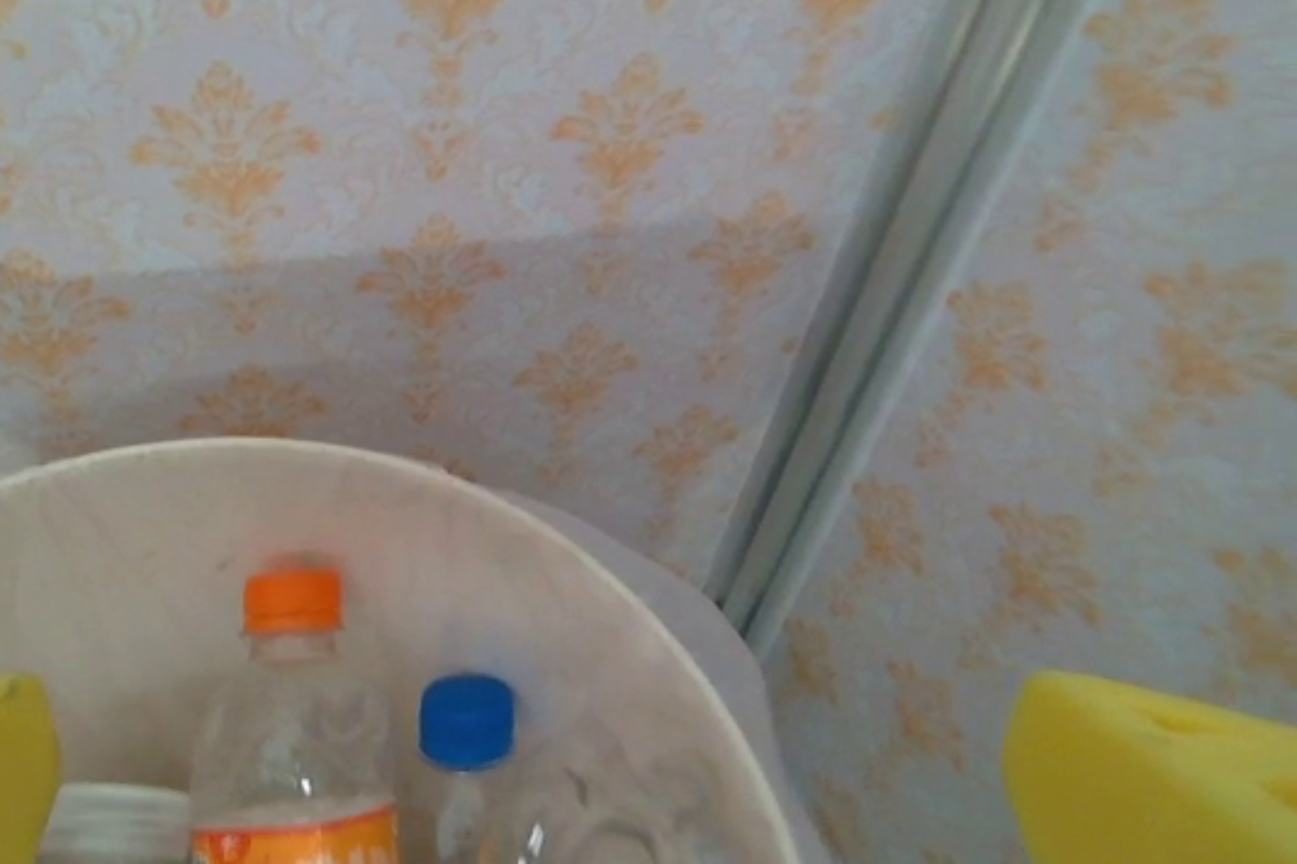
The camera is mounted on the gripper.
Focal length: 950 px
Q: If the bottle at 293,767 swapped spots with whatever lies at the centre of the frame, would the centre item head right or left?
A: left
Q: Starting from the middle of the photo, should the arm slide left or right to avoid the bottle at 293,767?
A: right
